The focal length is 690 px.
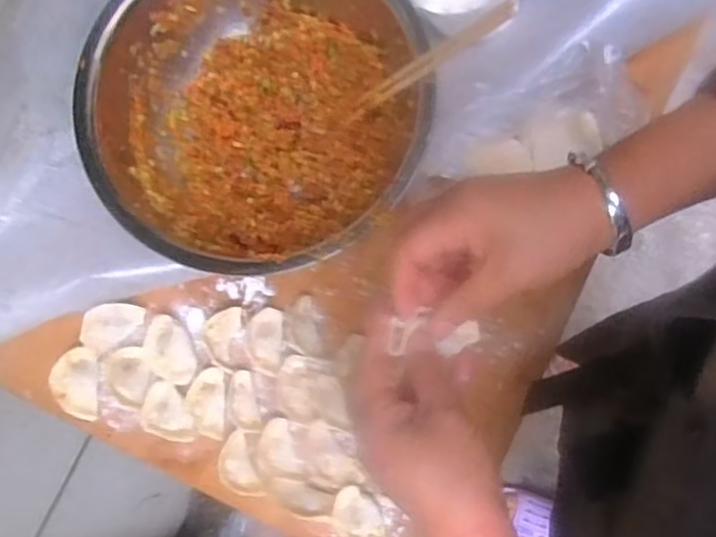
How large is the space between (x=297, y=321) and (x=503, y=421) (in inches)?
7.73

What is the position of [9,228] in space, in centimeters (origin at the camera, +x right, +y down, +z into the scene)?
(-29.5, -3.1, 61.7)

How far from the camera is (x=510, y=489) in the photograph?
1332 millimetres

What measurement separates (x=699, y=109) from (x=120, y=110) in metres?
0.456

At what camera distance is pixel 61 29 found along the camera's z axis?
1.985 ft

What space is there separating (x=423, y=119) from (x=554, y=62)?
0.121 meters

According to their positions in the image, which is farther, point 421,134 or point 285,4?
point 285,4

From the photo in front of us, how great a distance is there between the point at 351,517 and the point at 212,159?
1.101 ft

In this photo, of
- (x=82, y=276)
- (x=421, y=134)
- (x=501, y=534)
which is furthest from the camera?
(x=82, y=276)

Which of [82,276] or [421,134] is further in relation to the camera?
[82,276]

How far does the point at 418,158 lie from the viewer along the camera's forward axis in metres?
0.541

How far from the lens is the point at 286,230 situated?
0.593 metres

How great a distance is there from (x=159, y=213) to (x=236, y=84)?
144 millimetres

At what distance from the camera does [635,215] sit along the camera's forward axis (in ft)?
1.185

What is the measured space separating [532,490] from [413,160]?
1.000m

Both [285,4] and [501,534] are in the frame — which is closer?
[501,534]

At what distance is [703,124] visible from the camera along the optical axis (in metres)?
0.357

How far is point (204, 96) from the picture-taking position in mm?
650

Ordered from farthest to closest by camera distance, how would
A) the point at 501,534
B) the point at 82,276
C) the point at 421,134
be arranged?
the point at 82,276 > the point at 421,134 > the point at 501,534

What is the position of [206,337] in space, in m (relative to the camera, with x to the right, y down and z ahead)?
(-0.129, 0.062, 0.602)

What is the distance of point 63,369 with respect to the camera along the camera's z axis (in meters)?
0.610

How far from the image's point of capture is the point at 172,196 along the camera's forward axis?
617 mm

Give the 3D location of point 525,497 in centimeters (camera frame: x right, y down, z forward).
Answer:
(33.7, 45.8, 131.6)
